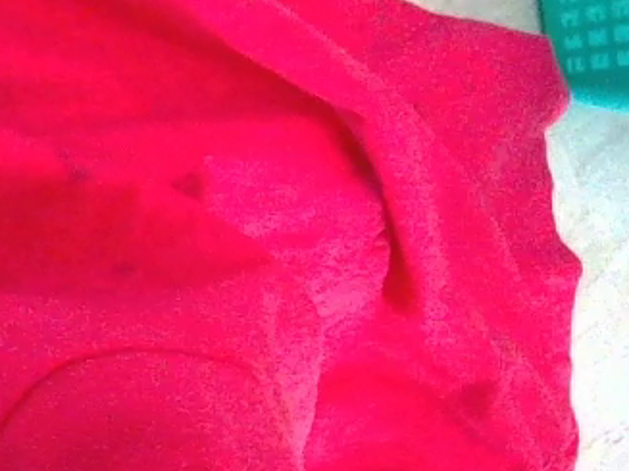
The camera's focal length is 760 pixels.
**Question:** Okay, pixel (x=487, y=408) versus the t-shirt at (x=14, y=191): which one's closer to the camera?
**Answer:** The t-shirt at (x=14, y=191).

